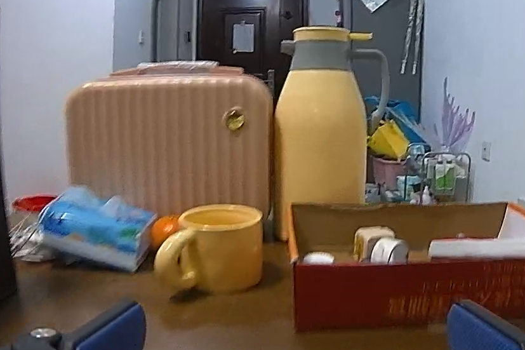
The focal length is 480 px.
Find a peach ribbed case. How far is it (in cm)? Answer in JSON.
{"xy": [167, 141], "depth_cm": 64.0}
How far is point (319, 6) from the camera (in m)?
4.66
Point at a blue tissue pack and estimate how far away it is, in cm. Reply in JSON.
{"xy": [96, 230], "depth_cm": 54.0}
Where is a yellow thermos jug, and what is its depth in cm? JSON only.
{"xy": [322, 136], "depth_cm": 65.4}
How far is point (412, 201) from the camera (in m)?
2.43
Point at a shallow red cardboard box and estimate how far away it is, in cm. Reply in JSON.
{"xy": [433, 294], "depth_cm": 42.6}
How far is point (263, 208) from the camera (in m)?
0.67
